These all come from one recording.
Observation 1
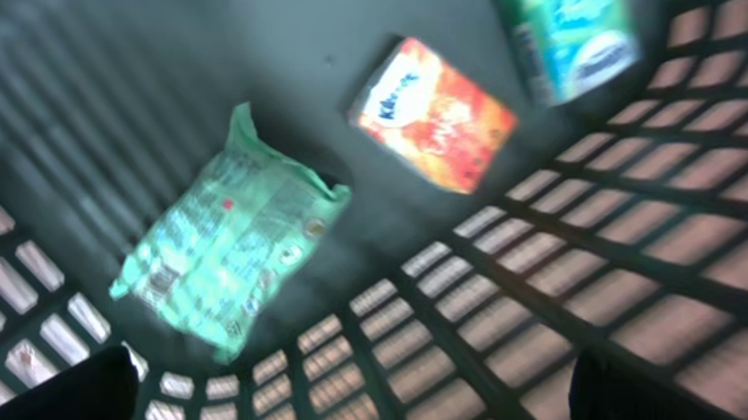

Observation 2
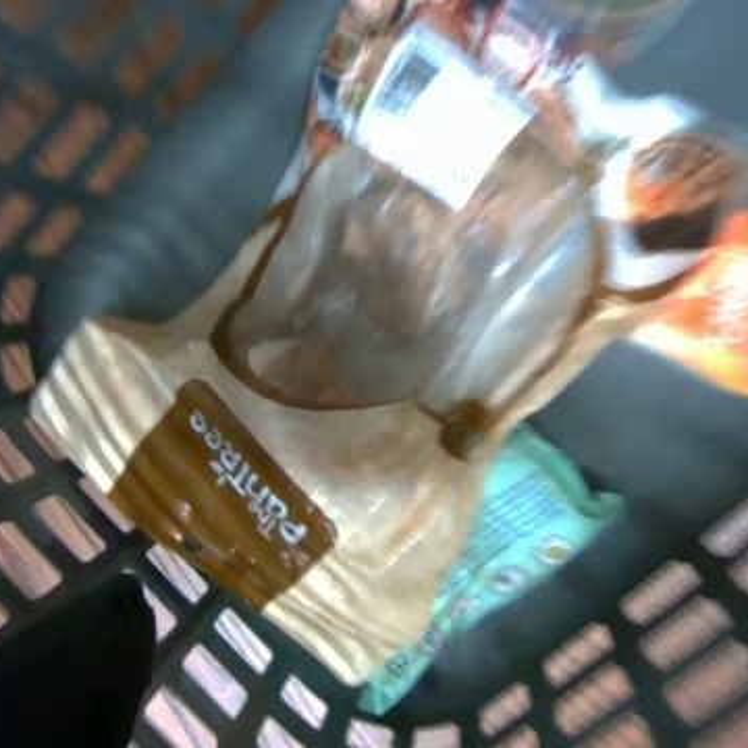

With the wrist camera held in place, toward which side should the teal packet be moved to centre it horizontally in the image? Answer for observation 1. Right
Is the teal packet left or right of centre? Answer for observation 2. Right
